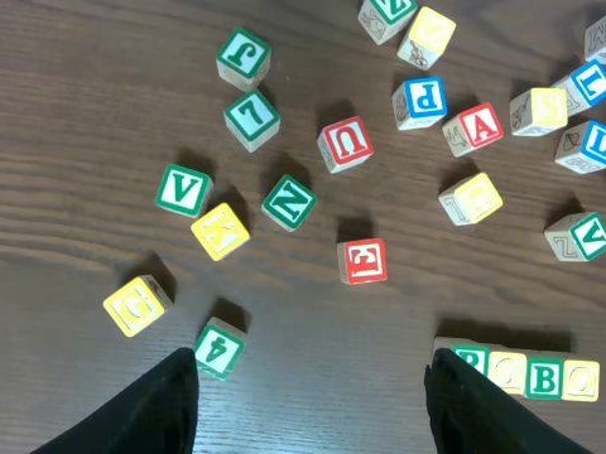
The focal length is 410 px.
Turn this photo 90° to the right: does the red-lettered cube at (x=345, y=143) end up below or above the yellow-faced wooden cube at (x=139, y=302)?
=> Below.
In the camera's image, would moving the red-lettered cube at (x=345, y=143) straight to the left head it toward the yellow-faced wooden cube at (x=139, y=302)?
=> Yes.
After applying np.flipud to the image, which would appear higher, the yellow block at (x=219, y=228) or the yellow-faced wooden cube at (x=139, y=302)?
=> The yellow-faced wooden cube.
